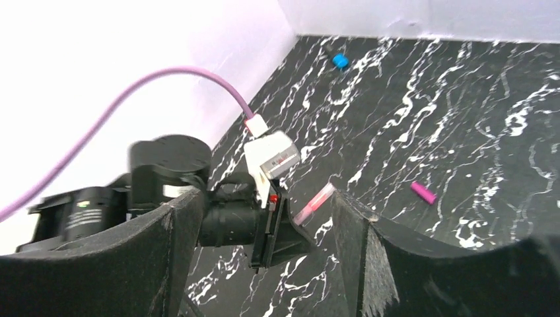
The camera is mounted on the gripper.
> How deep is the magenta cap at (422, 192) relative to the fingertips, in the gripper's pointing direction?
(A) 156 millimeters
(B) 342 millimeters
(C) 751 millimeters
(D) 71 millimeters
A
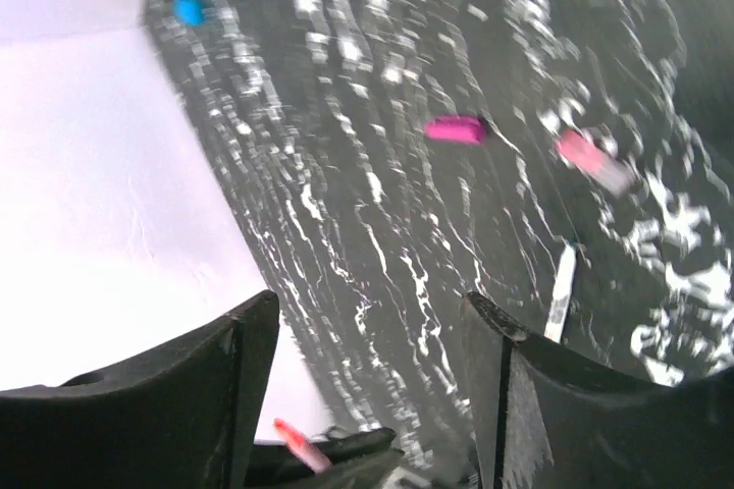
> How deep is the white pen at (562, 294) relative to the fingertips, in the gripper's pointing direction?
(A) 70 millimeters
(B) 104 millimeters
A
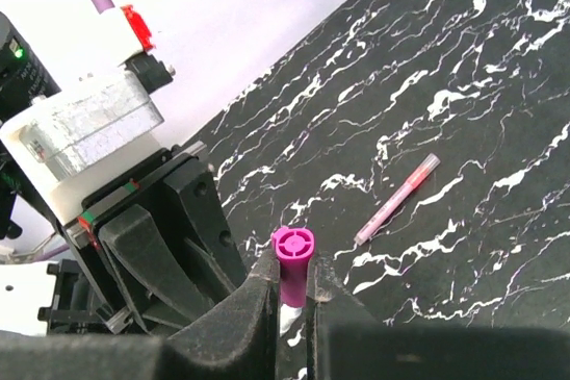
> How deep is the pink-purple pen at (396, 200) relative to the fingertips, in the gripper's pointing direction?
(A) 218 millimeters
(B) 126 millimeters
A
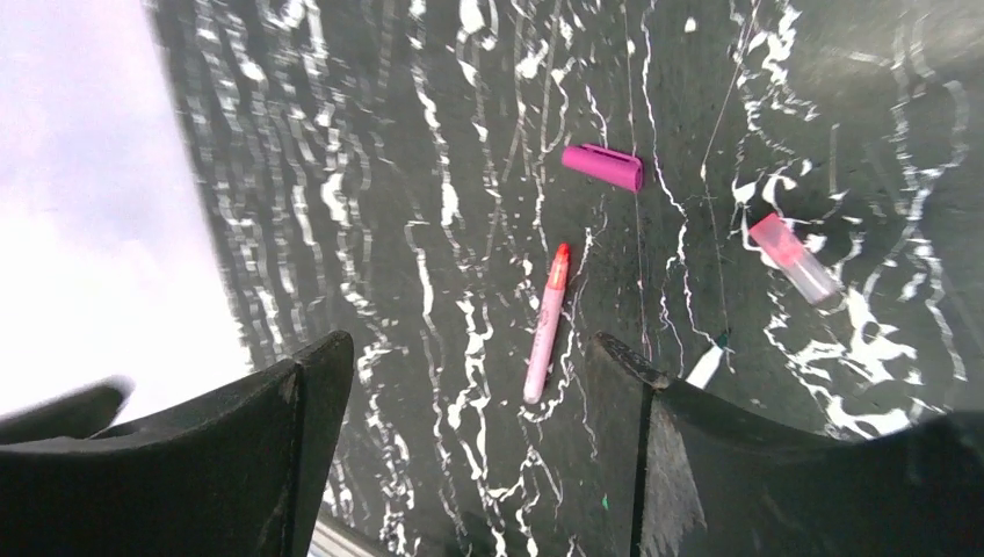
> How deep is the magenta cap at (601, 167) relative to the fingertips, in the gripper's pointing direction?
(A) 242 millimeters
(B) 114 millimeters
B
